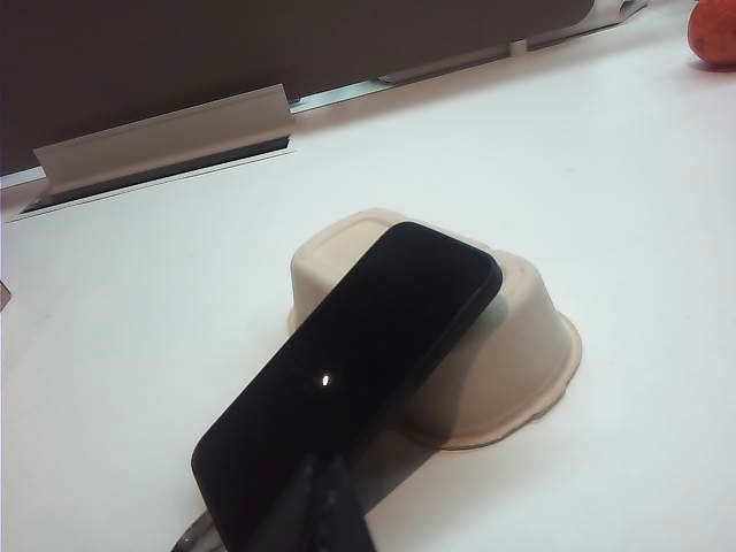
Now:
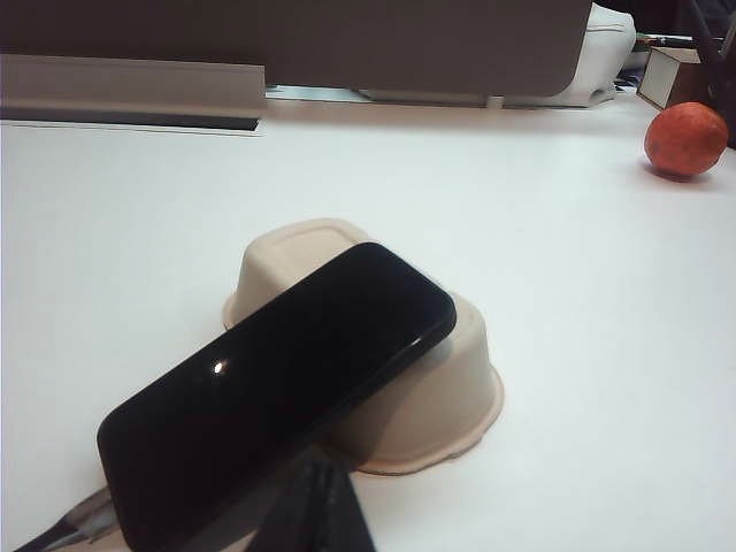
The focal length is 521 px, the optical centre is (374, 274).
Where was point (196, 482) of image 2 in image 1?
[283, 489]
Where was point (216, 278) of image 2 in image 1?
[276, 295]
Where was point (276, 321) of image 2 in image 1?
[327, 321]
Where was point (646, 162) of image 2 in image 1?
[696, 61]
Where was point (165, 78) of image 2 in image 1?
[196, 123]
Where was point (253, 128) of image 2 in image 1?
[285, 145]
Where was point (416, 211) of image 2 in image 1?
[456, 180]
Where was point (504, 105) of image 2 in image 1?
[528, 47]
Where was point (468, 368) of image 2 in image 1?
[530, 323]
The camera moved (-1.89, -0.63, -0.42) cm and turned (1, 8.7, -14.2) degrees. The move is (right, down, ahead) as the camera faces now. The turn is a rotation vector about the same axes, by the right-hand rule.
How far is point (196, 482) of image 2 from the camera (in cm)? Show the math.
In image 1: (283, 489)
Lens distortion: small
Corrected for the turn = (283, 489) rotated by (-1, -8.7, 14.2) degrees = (143, 469)
Shift in x = 143 - 196 = -53 px
Pixels from centre = 143 - 374 = -231 px
Depth = (focal length × move right - pixels from centre × move ahead) / shift = (521 × (-1.89) - (-231) × (-0.42)) / (-53) = (-984.69 - 97.02) / (-53) = -1081.71 / (-53) = 20.4 cm
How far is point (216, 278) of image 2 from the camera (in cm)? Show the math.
In image 1: (276, 295)
Lens distortion: small
Corrected for the turn = (276, 295) rotated by (-1, -8.7, 14.2) degrees = (188, 269)
Shift in x = 188 - 216 = -28 px
Pixels from centre = 188 - 374 = -186 px
Depth = (focal length × move right - pixels from centre × move ahead) / shift = (521 × (-1.89) - (-186) × (-0.42)) / (-28) = (-984.69 - 78.12) / (-28) = -1062.81 / (-28) = 38.0 cm
